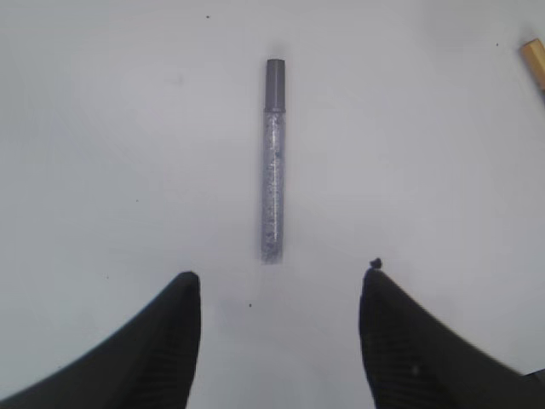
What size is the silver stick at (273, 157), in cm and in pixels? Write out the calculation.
True span ~ 12.8 cm
Opposite edges: (271, 263), (275, 59)
Span in the image = sqrt((275 - 271)**2 + (263 - 59)**2) = 204 px
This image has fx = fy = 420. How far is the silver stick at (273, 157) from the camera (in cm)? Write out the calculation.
Distance from the camera = focal length * true span / span in the image = 420 * 12.8 / 204 = 26.4 cm
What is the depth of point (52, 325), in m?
0.268
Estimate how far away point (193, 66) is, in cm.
26.4
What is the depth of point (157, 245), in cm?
27.0
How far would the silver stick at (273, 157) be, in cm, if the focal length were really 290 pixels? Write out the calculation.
Distance from the camera = focal length * true span / span in the image = 290 * 12.8 / 204 = 18.2 cm
